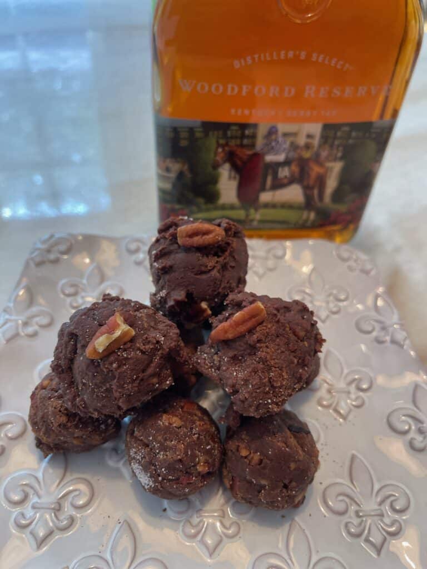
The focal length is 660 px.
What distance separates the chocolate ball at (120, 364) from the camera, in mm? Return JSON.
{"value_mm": 196}
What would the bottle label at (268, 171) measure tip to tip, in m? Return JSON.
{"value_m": 0.097}
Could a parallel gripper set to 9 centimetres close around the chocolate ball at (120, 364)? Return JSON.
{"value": true}
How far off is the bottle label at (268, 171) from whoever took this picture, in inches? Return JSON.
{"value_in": 11.6}
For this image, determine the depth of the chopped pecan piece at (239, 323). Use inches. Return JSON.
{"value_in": 8.0}
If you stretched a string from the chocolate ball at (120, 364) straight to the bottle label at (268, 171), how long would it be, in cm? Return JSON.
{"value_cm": 13.5}
